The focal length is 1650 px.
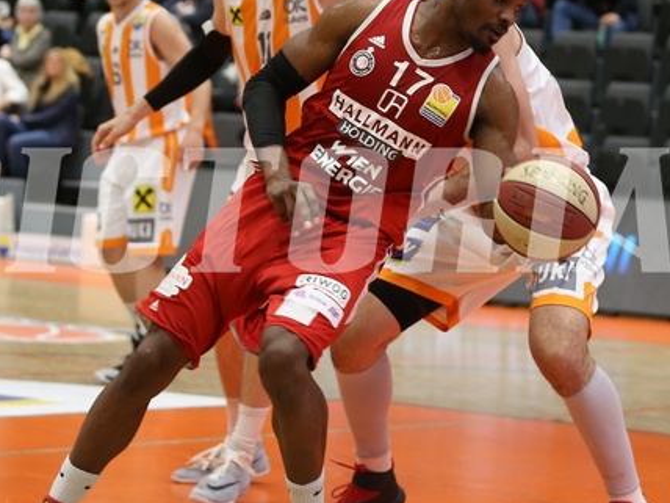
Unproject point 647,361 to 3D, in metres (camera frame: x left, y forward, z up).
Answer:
(-2.05, 10.85, -0.72)

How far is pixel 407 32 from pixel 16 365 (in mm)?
5190

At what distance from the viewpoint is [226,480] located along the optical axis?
5.85 meters

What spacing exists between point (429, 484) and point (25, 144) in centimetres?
1078

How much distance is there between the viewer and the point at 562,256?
4991mm

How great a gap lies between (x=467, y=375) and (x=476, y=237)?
15.0ft

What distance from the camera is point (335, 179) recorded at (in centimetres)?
465

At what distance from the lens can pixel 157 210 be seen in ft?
29.0

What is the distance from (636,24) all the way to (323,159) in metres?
11.7

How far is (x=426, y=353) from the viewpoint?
10944 mm

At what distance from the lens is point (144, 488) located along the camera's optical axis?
605cm

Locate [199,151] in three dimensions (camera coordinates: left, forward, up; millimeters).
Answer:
(680, 8291, 503)

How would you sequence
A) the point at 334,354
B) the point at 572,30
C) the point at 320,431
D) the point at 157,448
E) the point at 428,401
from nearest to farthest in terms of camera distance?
1. the point at 320,431
2. the point at 334,354
3. the point at 157,448
4. the point at 428,401
5. the point at 572,30

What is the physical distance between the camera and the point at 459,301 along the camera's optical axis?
18.1ft

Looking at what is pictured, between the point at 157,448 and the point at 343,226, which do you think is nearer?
the point at 343,226

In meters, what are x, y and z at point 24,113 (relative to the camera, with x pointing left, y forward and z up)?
(3.22, 17.11, 1.43)

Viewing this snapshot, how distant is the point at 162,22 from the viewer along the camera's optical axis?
8777 mm

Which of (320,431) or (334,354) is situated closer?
(320,431)

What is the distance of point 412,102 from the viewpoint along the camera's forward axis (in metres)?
4.57

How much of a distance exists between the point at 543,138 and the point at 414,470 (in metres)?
1.87

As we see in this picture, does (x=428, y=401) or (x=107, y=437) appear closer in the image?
(x=107, y=437)

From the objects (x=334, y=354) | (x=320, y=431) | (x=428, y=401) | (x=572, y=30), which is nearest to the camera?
(x=320, y=431)

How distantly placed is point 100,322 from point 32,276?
3078mm
